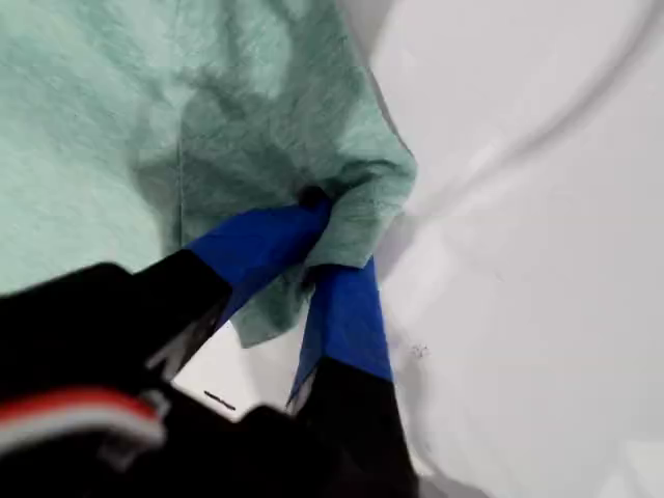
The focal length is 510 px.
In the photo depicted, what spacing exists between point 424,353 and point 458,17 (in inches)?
4.57

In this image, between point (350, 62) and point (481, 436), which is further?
point (481, 436)

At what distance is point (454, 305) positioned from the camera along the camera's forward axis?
17.7 cm

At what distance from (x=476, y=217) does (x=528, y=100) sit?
0.122 ft

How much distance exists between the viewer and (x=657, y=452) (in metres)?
0.191

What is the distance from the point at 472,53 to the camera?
0.435ft

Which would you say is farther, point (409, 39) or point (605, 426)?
point (605, 426)

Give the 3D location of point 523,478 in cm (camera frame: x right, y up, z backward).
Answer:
(8.2, -9.7, -21.6)

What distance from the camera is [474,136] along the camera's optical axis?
14.4cm

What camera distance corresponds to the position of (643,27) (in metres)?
0.121

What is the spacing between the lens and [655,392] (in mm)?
177

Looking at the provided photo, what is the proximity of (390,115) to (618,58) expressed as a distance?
5.7 centimetres

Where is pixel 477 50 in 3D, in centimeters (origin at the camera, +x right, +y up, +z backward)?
(3.8, 5.1, -13.2)

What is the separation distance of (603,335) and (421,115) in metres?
0.096

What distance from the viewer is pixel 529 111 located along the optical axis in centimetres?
13.7

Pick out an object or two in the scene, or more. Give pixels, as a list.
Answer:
- cloth (126, 125)

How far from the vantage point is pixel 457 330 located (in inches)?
7.18

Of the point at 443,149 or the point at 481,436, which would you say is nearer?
the point at 443,149
